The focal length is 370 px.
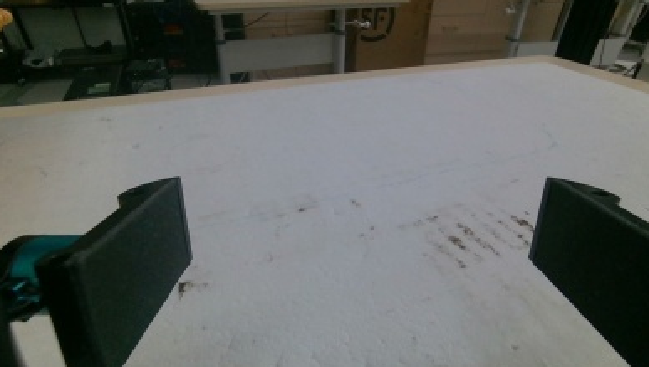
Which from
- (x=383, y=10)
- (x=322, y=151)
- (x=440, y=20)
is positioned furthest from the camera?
(x=440, y=20)

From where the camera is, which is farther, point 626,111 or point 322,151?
point 626,111

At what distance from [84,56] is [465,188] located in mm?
2985

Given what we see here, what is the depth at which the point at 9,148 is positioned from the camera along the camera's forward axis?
273 mm

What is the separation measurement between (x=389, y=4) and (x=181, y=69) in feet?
5.65

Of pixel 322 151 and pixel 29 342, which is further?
pixel 322 151

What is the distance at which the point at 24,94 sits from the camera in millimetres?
2250

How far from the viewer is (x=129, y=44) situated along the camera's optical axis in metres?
2.42

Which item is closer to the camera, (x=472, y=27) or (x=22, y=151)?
(x=22, y=151)

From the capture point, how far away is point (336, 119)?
1.064ft

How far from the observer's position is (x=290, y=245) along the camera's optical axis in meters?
0.19

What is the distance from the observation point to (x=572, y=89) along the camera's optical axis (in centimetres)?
40.7

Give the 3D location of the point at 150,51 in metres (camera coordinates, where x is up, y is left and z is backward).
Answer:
(0.895, 1.178, -2.465)

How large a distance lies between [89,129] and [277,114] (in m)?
0.15

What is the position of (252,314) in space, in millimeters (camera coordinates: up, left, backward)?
(-55, 30, -153)

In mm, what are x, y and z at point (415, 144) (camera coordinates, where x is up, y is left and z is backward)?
(30, -71, -285)

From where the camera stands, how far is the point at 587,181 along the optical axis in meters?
0.24

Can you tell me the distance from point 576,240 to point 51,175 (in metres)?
0.29

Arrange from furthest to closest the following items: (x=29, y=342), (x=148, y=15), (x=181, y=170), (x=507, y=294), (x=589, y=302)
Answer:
(x=148, y=15)
(x=181, y=170)
(x=507, y=294)
(x=29, y=342)
(x=589, y=302)

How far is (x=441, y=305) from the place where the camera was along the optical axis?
0.519 feet

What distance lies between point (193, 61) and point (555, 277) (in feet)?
9.23

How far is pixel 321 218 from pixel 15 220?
17.0 cm

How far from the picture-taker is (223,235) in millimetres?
194
